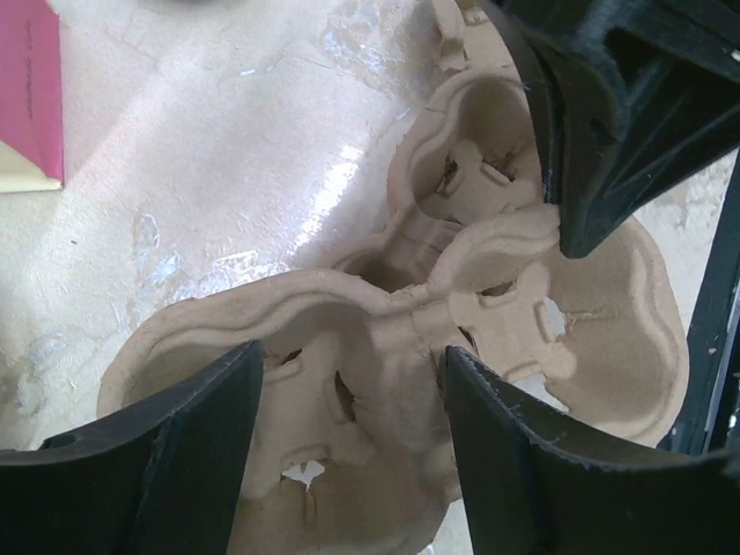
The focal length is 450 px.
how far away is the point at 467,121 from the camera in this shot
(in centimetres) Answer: From where the picture was taken, the point at 467,121 is about 25.1 centimetres away.
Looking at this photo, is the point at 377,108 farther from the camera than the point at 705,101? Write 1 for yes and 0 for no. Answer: 1
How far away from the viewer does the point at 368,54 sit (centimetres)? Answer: The point at 368,54 has a depth from the camera of 28.8 centimetres.
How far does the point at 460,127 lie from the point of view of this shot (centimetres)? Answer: Relative to the camera, the point at 460,127 sits at a depth of 24.9 centimetres.
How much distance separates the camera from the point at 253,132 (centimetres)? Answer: The distance from the camera to the point at 253,132 is 26.9 centimetres.
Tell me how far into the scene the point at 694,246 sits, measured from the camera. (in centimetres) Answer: Measured from the camera, the point at 694,246 is 30.2 centimetres away.
